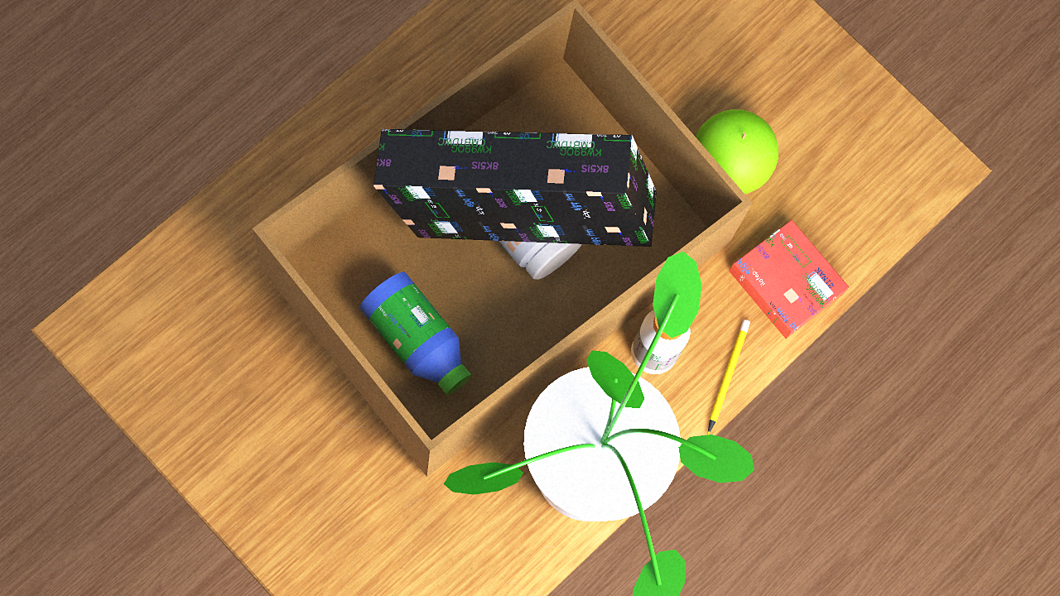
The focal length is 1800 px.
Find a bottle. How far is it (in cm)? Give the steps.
Position in the image: (416, 332)
Opposite edges: (378, 285), (459, 386)
Span in the image = √((459 − 378)² + (386 − 285)²) = 129 px
Actual span ≈ 12.1 cm
Distance from the camera = focal length × actual span ÷ span in the image = 1800 × 12.1 ÷ 129 = 168.8 cm
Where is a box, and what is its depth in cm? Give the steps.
Position in the image: (517, 186)
Opposite edges: (374, 180), (656, 191)
Span in the image = √((656 − 374)² + (191 − 180)²) = 282 px
Actual span ≈ 26.0 cm
Distance from the camera = focal length × actual span ÷ span in the image = 1800 × 26.0 ÷ 282 = 166.0 cm
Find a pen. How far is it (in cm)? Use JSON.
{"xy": [728, 374], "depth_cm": 174.2}
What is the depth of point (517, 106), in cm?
181.0
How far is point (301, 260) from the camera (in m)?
1.75
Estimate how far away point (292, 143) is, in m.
1.78
